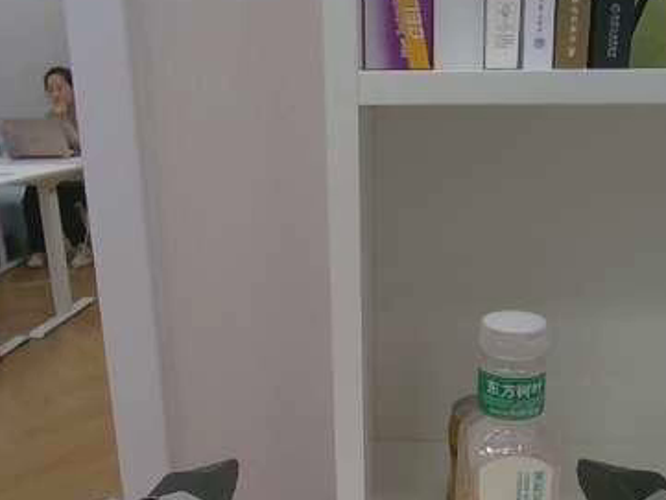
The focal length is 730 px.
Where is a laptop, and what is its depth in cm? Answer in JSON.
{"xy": [30, 139], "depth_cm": 386.4}
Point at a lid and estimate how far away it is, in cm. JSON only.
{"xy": [513, 334], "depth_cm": 42.3}
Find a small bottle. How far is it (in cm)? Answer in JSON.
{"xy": [506, 486], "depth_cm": 43.5}
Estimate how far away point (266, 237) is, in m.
0.675
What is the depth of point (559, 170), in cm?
64.2
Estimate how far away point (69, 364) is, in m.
2.905
